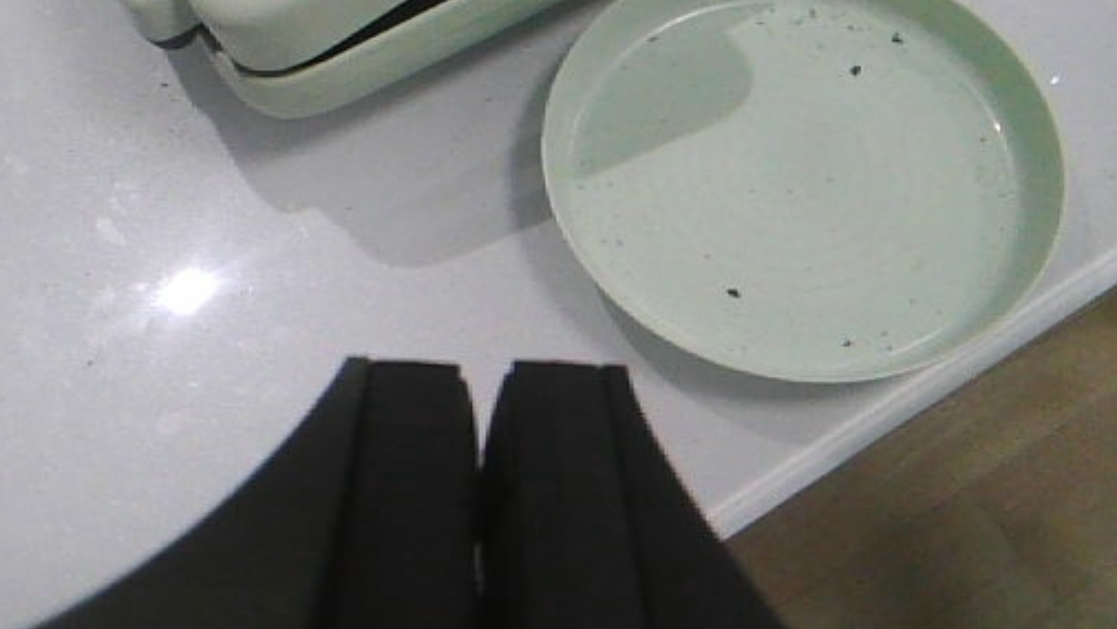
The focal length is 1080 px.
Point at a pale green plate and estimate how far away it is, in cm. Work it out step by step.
Pixel: (806, 166)
Edge pixels: (544, 166), (1060, 166)
Size in pixels = 1060 - 544 = 516 px
Actual size ~ 18.1 cm
Depth = focal length * actual size / size in pixels = 1080 * 18.1 / 516 = 37.9 cm
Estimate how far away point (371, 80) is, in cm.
40.0
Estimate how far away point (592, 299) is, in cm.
39.2
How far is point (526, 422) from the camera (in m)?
0.10
